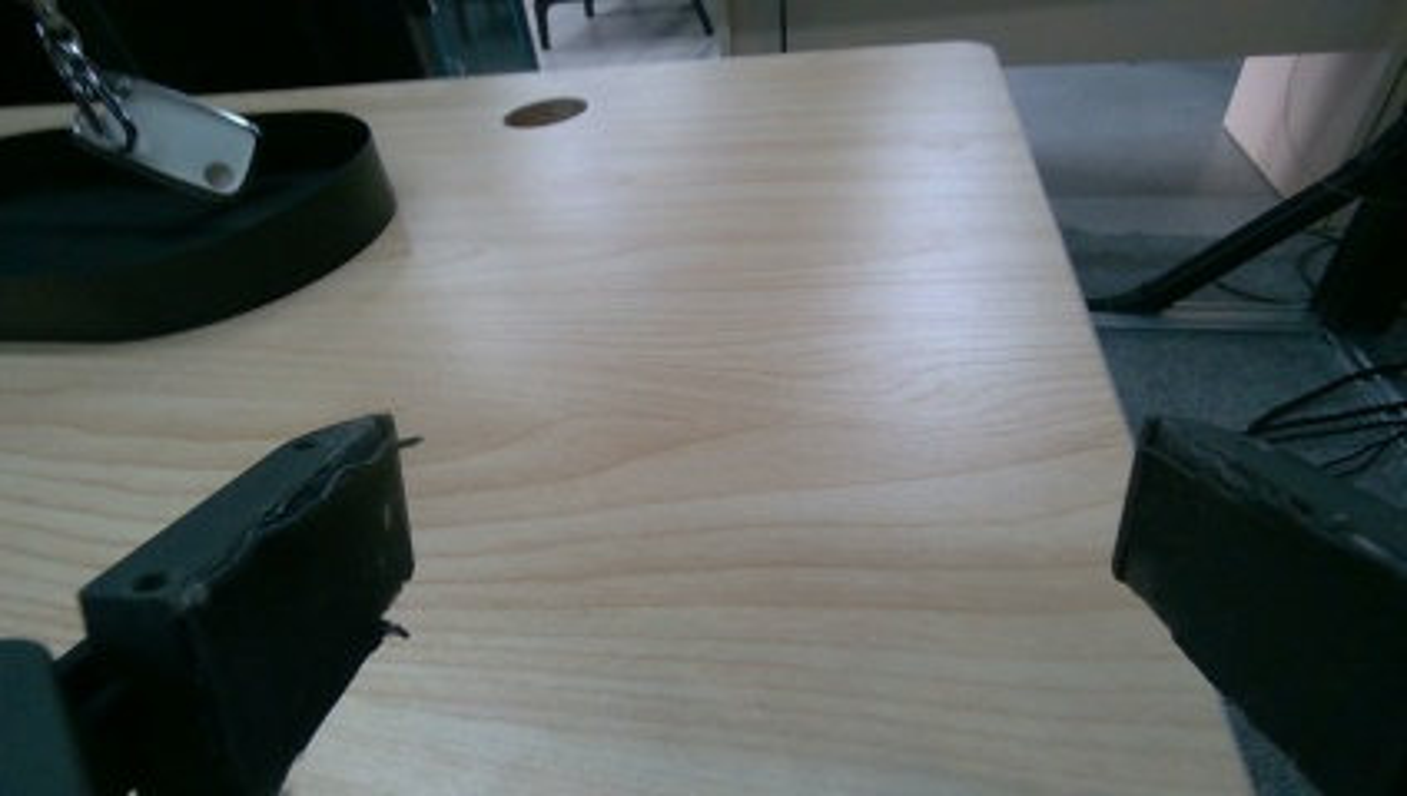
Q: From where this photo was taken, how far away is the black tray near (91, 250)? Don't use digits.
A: three hundred thirty-three millimetres
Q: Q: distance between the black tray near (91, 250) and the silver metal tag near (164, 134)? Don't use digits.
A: sixty-six millimetres
